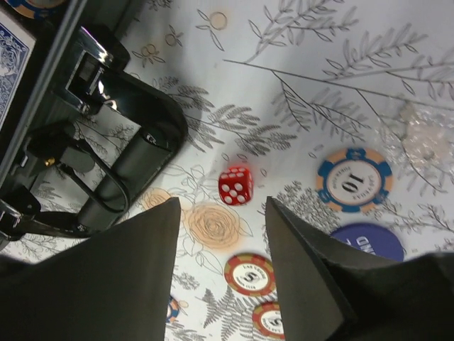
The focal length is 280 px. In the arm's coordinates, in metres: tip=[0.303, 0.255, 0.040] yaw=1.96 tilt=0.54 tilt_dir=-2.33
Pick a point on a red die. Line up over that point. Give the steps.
Red die: pixel (235, 180)
Going straight down, the gripper lands at: (226, 194)
Error right in the image ~ 0.006 m
Error up in the image ~ 0.008 m
Image right, in the arm's axes = (cos(yaw), sin(yaw)) = (cos(1.96), sin(1.96)) = (-0.379, 0.925)
Image up, in the arm's axes = (-sin(yaw), cos(yaw)) = (-0.925, -0.379)
Move = error right * image right + error up * image up = 0.006 * (-0.379, 0.925) + 0.008 * (-0.925, -0.379) = (-0.010, 0.003) m
New position = tip + move = (0.303, 0.255) + (-0.010, 0.003) = (0.293, 0.258) m
Length of the move = sqrt((-0.010)**2 + 0.003**2) = 0.010 m
Lined up before the move (within 0.02 m)? 0.010 < 0.02, so yes
